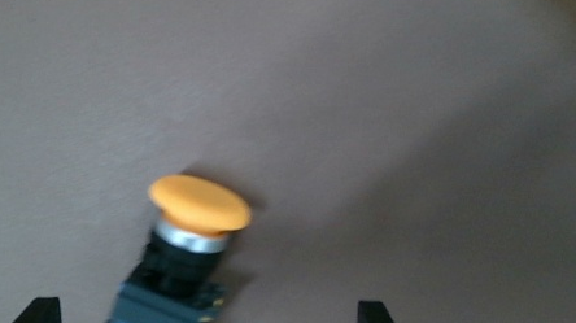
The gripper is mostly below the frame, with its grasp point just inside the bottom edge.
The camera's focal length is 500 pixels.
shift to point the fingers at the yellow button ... Left by 0.8cm / up by 2.9cm
